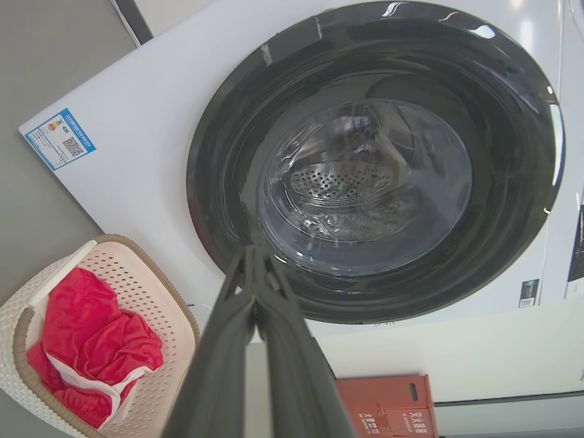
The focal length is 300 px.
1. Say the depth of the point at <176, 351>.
53.2 centimetres from the camera.
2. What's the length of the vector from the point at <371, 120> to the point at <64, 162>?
They're about 51.4 centimetres apart.
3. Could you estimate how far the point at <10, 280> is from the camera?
40.7 centimetres, roughly.
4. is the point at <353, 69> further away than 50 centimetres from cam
No
